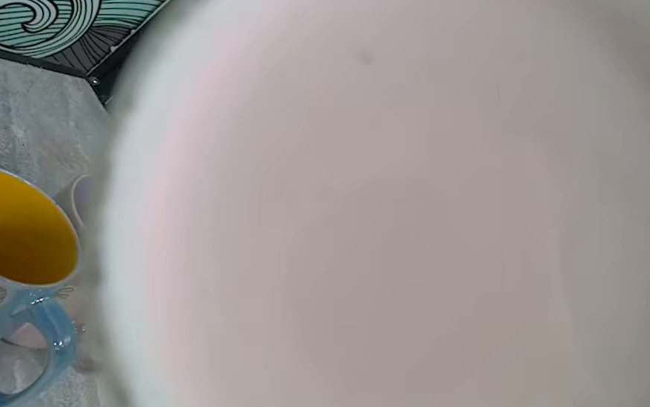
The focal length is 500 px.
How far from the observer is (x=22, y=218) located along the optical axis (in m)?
0.389

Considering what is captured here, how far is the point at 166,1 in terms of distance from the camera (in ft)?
2.550

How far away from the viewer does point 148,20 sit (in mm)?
789

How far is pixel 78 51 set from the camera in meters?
0.769

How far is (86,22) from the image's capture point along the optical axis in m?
0.731

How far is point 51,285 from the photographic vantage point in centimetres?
34.4

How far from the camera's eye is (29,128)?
1.997 ft

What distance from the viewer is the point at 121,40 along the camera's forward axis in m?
0.794
